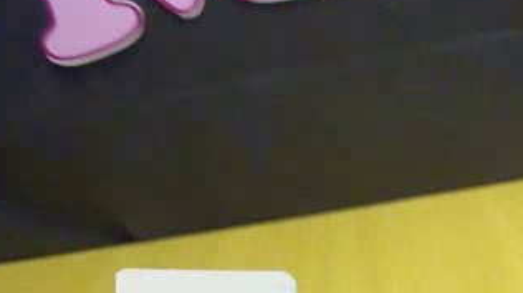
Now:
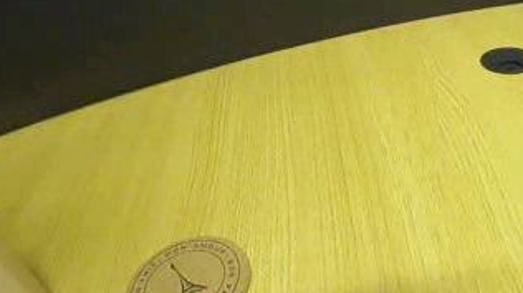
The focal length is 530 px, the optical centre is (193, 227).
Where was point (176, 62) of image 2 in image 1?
[333, 196]
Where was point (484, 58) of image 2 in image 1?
out of view
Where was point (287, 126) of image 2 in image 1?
[446, 277]
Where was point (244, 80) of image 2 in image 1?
[398, 222]
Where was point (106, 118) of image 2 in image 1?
[264, 242]
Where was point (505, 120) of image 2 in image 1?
out of view
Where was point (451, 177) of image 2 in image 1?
out of view
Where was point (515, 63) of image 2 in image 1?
out of view
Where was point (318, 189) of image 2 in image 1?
out of view
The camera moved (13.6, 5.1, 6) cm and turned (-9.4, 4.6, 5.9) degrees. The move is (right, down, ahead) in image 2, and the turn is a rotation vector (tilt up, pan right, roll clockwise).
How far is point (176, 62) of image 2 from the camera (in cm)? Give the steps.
In image 1: (333, 196)
Lens distortion: too large to triangulate
Estimated depth ~ 59.6 cm
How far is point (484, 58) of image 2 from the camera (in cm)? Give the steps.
In image 1: out of view, so can't triangulate
Estimated depth ~ 41.7 cm
